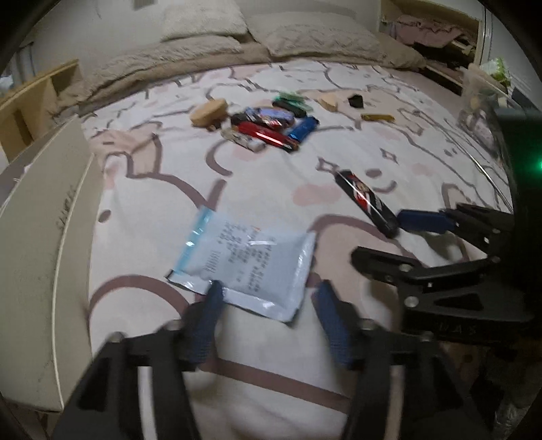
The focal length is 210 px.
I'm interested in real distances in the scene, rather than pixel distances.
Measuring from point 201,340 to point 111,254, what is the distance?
148 millimetres

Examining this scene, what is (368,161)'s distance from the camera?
220mm

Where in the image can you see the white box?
[44, 257]

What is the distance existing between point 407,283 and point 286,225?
0.337 feet

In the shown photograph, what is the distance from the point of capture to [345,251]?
15.1 cm

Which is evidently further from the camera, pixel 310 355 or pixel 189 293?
pixel 189 293

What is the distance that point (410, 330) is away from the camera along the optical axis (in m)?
0.077

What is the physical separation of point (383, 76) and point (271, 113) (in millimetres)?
666

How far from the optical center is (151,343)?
6.4 cm

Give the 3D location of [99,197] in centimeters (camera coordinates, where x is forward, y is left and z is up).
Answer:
(20.5, 22.5, 4.5)

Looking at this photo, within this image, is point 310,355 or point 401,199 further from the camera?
point 401,199

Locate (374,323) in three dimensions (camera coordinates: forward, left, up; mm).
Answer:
(75, -45, -39)

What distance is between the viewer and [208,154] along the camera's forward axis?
23.9cm

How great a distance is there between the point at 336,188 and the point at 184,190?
0.507 ft

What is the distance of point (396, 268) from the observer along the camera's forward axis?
10.7 cm

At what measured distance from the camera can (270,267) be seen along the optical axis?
0.147 metres

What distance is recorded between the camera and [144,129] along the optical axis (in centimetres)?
31.5

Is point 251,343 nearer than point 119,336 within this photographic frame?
No
